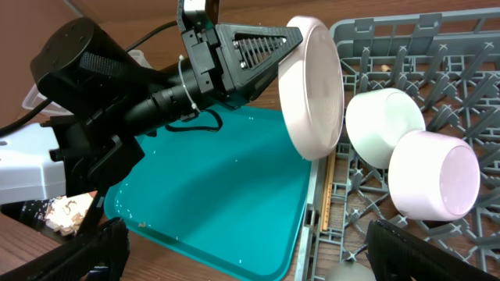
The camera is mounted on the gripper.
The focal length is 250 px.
1. What's the horizontal offset of the teal tray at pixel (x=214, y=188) from the tool tip in this view?
left by 66 mm
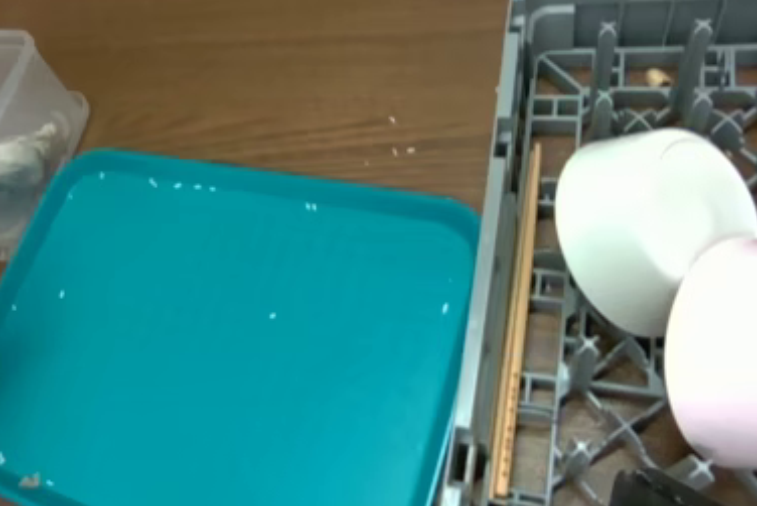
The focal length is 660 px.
2. What's the horizontal offset of the teal tray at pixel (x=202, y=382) from the tool tip in this view?
left by 78 mm
